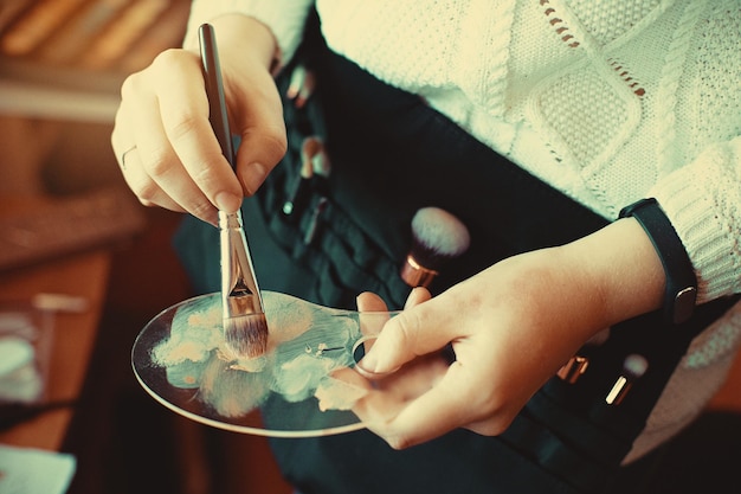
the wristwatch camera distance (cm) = 39.7
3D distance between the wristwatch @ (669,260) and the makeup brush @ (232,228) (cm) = 21.5
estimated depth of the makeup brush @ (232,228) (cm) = 41.8
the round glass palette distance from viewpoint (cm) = 40.4
